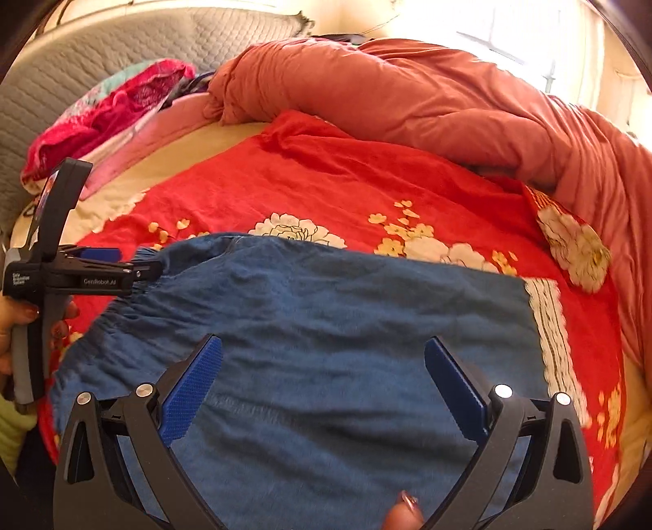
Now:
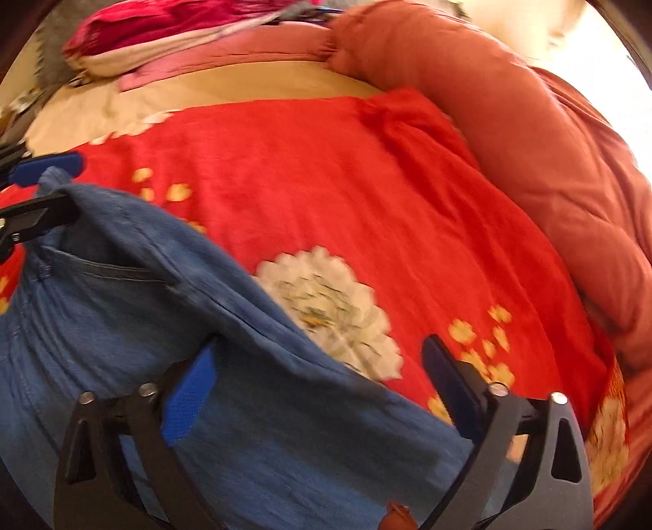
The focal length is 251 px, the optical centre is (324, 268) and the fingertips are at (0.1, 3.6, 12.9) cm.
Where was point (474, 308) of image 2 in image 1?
[381, 206]
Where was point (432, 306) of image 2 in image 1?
[351, 214]
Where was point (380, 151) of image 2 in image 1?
[284, 160]
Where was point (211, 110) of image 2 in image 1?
[171, 181]
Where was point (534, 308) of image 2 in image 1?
[428, 190]
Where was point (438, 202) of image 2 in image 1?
[331, 168]
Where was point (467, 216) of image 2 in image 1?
[353, 166]
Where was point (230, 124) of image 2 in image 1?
[190, 182]
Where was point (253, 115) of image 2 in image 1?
[200, 173]
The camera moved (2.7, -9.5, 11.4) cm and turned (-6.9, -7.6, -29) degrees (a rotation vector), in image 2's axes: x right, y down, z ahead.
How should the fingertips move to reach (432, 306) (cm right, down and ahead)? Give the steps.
In image 1: (351, 214)
Lens distortion: small
Without the rotation = (351, 214) rotated by (6.9, 7.6, 29) degrees = (418, 210)
Shift in y = 210 − 306 = -96 px
Pixels from centre = 210 − 268 = -58 px
Depth = (focal length × move down − pixels from centre × move ahead) ÷ shift = (251 × (-9.5) − (-58) × 11.4) ÷ (-96) = (-2384.5 − (-661.2)) ÷ (-96) = -1723.3 ÷ (-96) = 18.0 cm
Right of the camera ≈ 8.4 cm
Down from the camera ≈ 3.0 cm
From the fingertips = (right, down, depth) − fingertips = (8.4, 3.0, 18.0) − (0.1, 3.6, 12.9) = (8.3, -0.6, 5.1) cm
Between the fingers? no
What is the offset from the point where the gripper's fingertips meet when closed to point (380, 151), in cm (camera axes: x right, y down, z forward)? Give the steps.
In image 1: (284, 160)
Lens distortion: too large to triangulate
Estimated depth ≈ 25.7 cm
Right of the camera ≈ 6.4 cm
Down from the camera ≈ -13.2 cm
From the fingertips = (right, down, depth) − fingertips = (6.4, -13.2, 25.7) − (0.1, 3.6, 12.9) = (6.3, -16.8, 12.8) cm
Between the fingers? no
